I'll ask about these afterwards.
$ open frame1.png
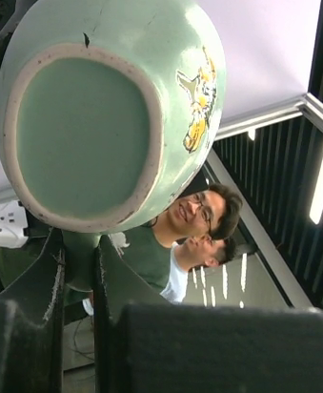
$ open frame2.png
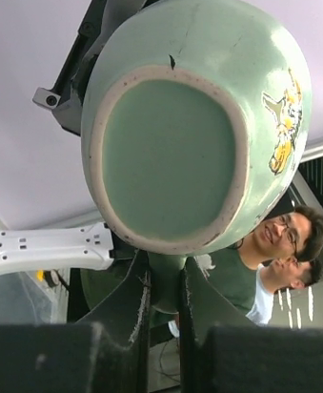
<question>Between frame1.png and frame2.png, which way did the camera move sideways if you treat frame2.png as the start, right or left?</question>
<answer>Right.</answer>
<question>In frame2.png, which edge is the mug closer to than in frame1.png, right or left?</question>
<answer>Right.</answer>
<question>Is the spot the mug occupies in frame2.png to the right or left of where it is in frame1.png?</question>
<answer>Right.</answer>
